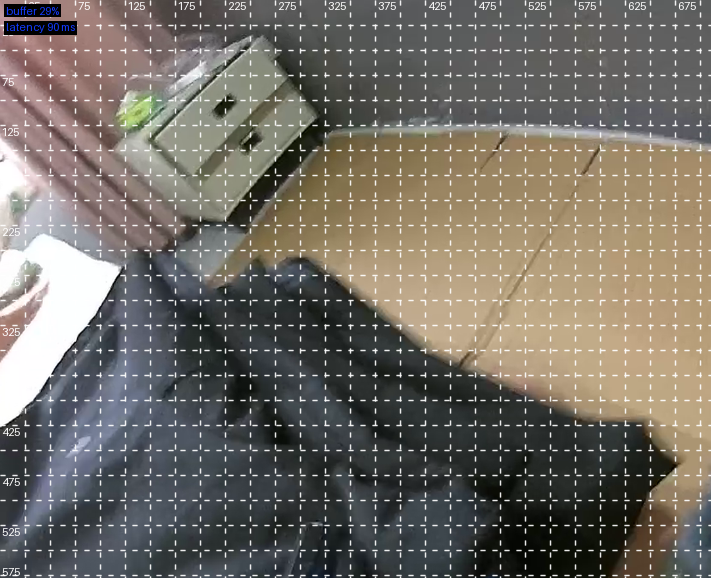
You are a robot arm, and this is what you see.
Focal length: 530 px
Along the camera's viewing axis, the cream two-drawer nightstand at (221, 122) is 129 centimeters out.
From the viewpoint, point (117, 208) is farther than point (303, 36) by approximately 25 centimeters.
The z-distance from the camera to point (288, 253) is 125 centimeters.
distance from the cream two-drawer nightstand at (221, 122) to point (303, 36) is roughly 30 centimeters
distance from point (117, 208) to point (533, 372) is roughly 131 centimeters
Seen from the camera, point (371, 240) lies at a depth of 110 centimeters.
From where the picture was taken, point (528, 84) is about 97 centimeters away.
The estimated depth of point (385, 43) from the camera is 112 centimeters.
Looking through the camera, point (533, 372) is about 70 centimeters away.
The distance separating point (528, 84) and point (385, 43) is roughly 34 centimeters.
